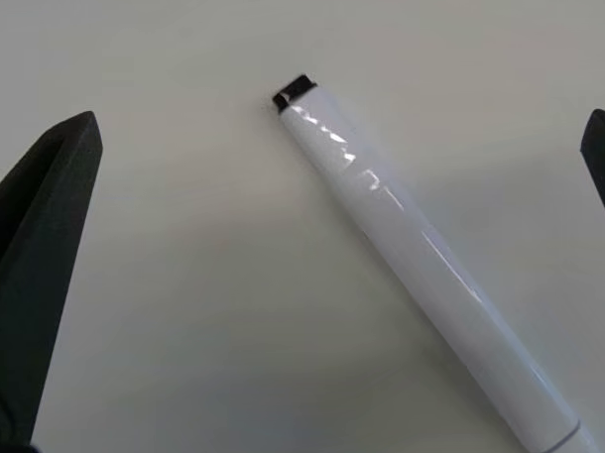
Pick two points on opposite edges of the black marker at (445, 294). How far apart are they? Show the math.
Real size ≈ 1.5 cm
Opposite edges: (423, 312), (469, 277)
Size in pixels = √((469 − 423)² + (312 − 277)²) = 58 px
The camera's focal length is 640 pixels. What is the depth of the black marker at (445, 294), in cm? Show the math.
Distance from the camera = focal length × real size ÷ size in pixels = 640 × 1.5 ÷ 58 = 16.6 cm
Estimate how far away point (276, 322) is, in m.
0.18
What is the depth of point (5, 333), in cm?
7.9
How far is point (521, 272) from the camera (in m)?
0.18
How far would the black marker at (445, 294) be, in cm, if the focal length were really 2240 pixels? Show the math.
Distance from the camera = focal length × real size ÷ size in pixels = 2240 × 1.5 ÷ 58 = 57.9 cm
